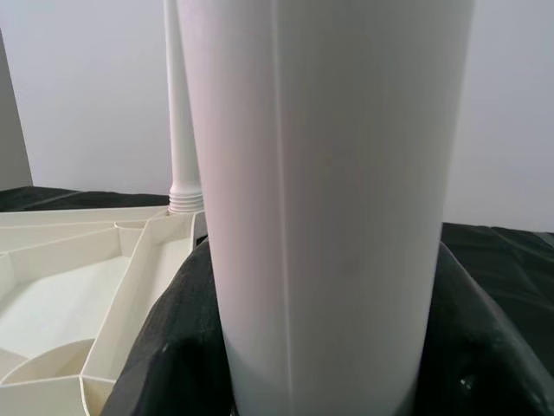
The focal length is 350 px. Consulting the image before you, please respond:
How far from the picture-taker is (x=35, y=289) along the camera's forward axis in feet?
0.982

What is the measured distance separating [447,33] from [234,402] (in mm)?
71

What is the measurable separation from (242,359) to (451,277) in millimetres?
40

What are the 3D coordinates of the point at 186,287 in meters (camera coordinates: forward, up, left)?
(0.063, -0.015, 0.017)

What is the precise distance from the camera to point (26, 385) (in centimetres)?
15.7

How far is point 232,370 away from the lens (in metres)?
0.062

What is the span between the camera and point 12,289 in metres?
0.299

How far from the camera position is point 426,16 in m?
0.046

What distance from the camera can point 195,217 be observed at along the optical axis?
411mm

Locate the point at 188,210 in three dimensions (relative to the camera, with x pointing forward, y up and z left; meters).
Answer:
(0.421, -0.010, 0.109)

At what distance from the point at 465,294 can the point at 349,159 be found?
3.3 cm

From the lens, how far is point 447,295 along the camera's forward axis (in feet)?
0.198

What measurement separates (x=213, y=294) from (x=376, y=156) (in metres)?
0.037

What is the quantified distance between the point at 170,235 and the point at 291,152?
0.372 metres

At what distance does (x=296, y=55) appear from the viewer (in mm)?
46

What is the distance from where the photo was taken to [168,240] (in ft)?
1.298

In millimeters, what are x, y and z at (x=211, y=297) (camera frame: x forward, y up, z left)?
(62, -17, 12)
